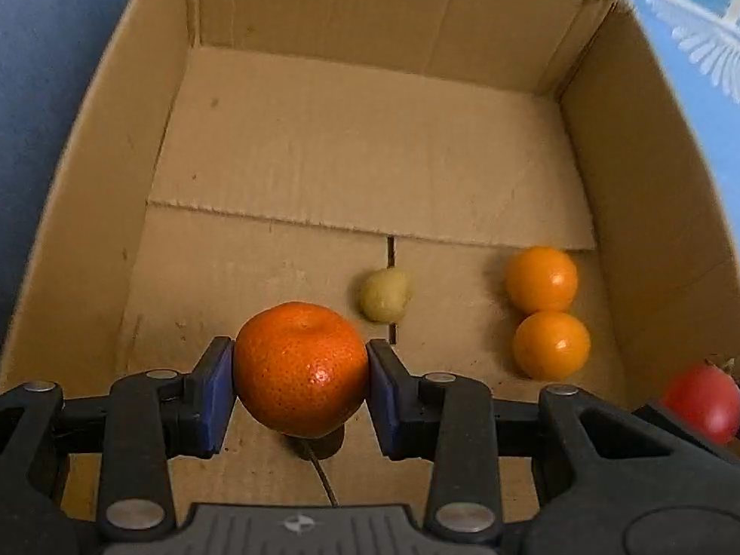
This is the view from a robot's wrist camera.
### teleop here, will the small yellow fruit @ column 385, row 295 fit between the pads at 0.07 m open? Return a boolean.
true

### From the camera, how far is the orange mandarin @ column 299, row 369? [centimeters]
12.6 cm

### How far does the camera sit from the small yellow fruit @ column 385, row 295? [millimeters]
271 mm

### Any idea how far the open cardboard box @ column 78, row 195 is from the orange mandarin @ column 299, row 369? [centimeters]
11.8 cm

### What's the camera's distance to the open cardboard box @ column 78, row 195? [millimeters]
199 mm

